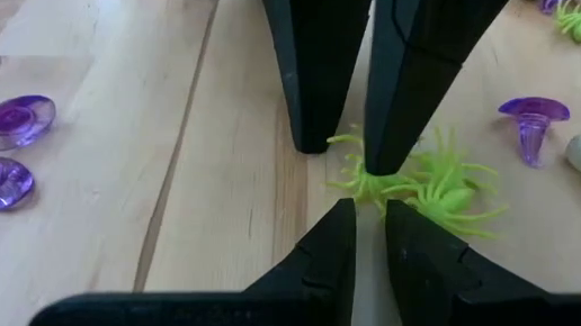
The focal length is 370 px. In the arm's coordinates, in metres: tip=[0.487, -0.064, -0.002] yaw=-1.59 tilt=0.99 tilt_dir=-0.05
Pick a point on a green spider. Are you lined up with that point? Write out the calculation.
Green spider: at (577, 21)
Spot straight below the gripper: (371, 219)
Gap right in the picture ≈ 0.099 m
Gap up in the picture ≈ 0.097 m
Picture right, in the arm's axes = (cos(yaw), sin(yaw)) = (cos(-1.59), sin(-1.59)) = (-0.019, -1.000)
Picture up, in the arm's axes = (-sin(yaw), cos(yaw)) = (1.000, -0.019)
Move = gap right × picture right + gap up × picture up = 0.099 × (-0.019, -1.000) + 0.097 × (1.000, -0.019) = (0.095, -0.101) m
Target = tip + move = (0.487, -0.064) + (0.095, -0.101) = (0.582, -0.165) m
Length of the move = √(0.095² + (-0.101)²) = 0.139 m
Lined up (within 0.02 m)? 0.139 ≥ 0.02, so no
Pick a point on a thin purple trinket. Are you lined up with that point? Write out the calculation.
Thin purple trinket: at (534, 111)
Spot straight below the gripper: (371, 219)
Gap right in the picture ≈ 0.059 m
Gap up in the picture ≈ 0.039 m
Picture right, in the arm's axes = (cos(yaw), sin(yaw)) = (cos(-1.59), sin(-1.59)) = (-0.019, -1.000)
Picture up, in the arm's axes = (-sin(yaw), cos(yaw)) = (1.000, -0.019)
Move = gap right × picture right + gap up × picture up = 0.059 × (-0.019, -1.000) + 0.039 × (1.000, -0.019) = (0.038, -0.060) m
Target = tip + move = (0.487, -0.064) + (0.038, -0.060) = (0.525, -0.124) m
Length of the move = √(0.038² + (-0.060)²) = 0.071 m
Lined up (within 0.02 m)? 0.071 ≥ 0.02, so no
